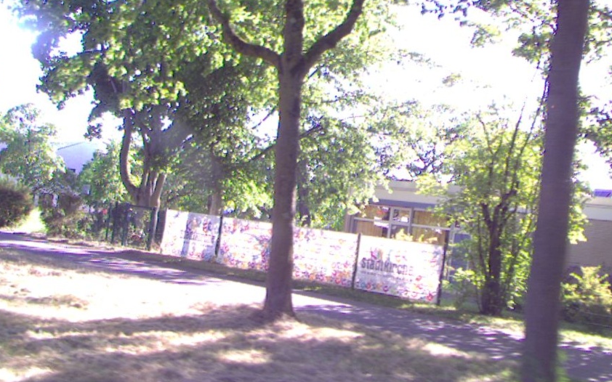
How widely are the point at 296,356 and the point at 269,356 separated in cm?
30

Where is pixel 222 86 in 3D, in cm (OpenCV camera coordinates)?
(-248, -299, 2187)

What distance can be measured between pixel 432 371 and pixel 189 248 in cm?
1508

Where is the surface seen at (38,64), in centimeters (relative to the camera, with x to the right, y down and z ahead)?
(-999, -455, 2793)

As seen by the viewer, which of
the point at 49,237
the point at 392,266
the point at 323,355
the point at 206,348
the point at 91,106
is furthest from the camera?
the point at 91,106

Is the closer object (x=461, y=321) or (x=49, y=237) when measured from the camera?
(x=461, y=321)

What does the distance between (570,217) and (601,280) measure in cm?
1629

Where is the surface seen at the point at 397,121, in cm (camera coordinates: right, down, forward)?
(288, -207, 2249)

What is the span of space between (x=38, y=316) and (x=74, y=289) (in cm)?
341

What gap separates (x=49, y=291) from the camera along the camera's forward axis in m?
11.7

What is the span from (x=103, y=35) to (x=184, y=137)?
51.3ft

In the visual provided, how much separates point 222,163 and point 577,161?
1802 centimetres

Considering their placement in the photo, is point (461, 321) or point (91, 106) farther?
point (91, 106)

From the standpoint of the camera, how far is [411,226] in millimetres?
26127

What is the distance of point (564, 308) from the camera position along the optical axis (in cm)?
447

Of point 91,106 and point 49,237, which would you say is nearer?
point 49,237

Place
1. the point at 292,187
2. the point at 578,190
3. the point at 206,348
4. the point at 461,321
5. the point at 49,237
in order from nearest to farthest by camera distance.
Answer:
the point at 578,190 → the point at 206,348 → the point at 292,187 → the point at 461,321 → the point at 49,237

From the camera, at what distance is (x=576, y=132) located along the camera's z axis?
4.52m

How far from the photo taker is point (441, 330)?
12934mm

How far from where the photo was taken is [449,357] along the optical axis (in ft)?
31.1

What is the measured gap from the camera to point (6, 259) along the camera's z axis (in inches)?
614

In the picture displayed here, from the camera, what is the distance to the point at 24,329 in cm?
789

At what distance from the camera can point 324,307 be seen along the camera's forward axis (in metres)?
14.4
